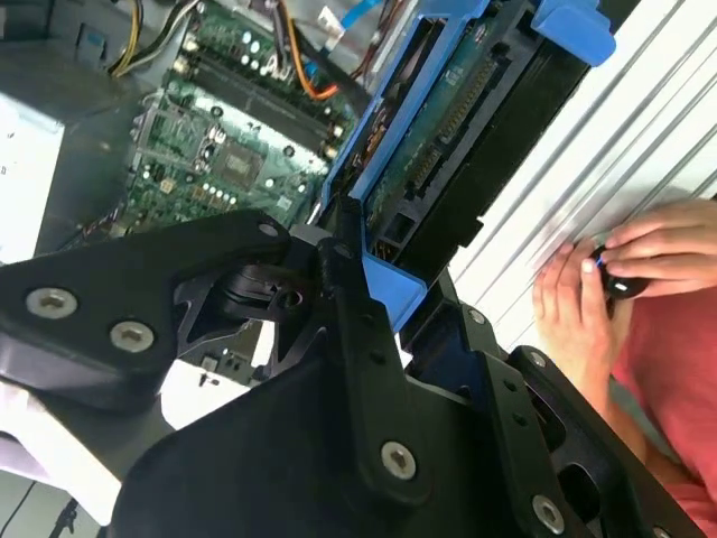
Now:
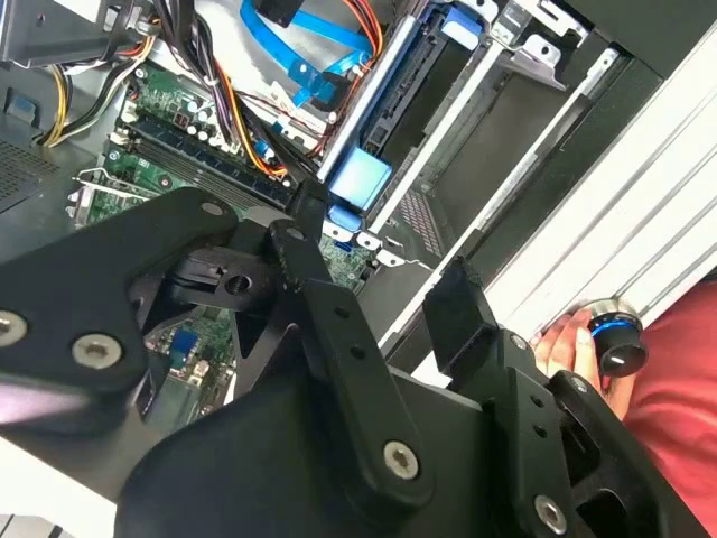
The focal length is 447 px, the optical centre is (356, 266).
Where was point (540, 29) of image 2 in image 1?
out of view
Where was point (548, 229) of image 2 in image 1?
[559, 159]
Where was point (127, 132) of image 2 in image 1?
[187, 61]
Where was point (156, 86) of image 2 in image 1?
[214, 20]
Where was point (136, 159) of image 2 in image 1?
[193, 88]
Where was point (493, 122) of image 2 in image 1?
hidden
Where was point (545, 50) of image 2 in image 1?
out of view
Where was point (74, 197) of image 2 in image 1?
[139, 120]
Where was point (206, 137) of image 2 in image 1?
[258, 66]
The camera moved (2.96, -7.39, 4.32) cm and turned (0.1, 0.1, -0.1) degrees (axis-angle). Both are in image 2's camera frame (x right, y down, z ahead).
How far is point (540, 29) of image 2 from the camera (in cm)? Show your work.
Match in image 1: out of view, so can't triangulate
Estimated depth ≈ 19.0 cm
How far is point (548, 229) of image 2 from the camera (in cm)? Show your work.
Match in image 1: (559, 159)
Lens distortion: small
Corrected for the turn = (559, 159) rotated by (-0.1, -0.1, 0.1) degrees = (558, 160)
Disparity in y = 160 − 229 = -69 px
Pixels from centre = 160 − 266 = -106 px
Depth = (focal length × move down − pixels from centre × move ahead) ÷ disparity = (447 × (-7.39) − (-106) × 4.32) ÷ (-69) = (-3303.33 − (-457.92)) ÷ (-69) = -2845.41 ÷ (-69) = 41.2 cm
